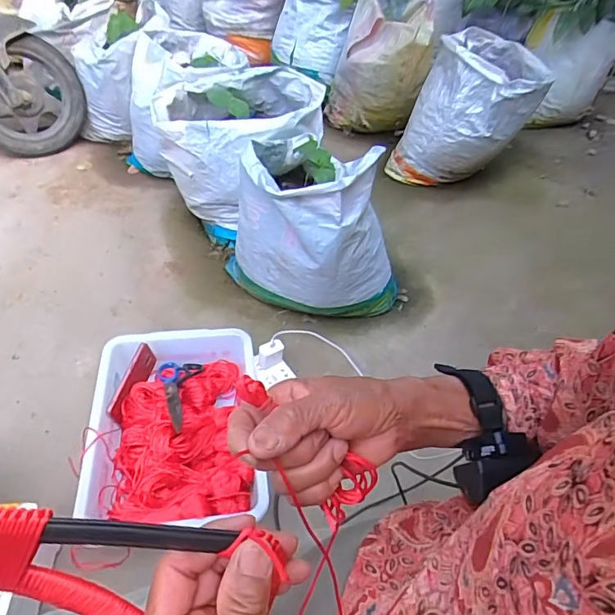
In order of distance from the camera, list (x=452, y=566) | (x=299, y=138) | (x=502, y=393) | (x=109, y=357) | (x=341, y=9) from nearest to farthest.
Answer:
(x=452, y=566) → (x=502, y=393) → (x=109, y=357) → (x=299, y=138) → (x=341, y=9)

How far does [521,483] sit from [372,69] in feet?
5.82

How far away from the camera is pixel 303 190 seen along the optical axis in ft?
2.97

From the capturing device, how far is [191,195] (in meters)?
1.32

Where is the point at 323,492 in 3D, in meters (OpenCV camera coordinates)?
(0.010, 0.121, 0.303)

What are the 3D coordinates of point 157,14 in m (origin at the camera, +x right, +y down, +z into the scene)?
(-0.561, -1.097, 1.730)

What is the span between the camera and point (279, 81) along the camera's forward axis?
133.0 centimetres

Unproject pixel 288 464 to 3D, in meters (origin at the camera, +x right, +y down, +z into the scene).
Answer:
(-0.012, 0.100, 0.295)

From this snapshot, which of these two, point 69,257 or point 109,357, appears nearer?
point 109,357

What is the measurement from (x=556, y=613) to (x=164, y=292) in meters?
1.14

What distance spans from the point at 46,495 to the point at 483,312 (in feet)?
3.72

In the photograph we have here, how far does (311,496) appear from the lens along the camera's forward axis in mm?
303

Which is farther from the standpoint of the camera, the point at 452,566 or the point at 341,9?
the point at 341,9

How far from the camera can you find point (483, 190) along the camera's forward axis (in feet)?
5.59

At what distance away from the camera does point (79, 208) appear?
1.49m

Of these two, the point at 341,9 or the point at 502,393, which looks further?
the point at 341,9

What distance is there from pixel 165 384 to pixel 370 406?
0.68m

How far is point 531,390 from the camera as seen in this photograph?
0.38 meters

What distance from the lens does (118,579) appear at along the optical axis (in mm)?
731

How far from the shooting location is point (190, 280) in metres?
1.26

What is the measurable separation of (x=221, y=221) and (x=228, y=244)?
0.230 feet

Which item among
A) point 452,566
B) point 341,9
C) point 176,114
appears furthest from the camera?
point 341,9

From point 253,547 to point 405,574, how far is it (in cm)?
20.0
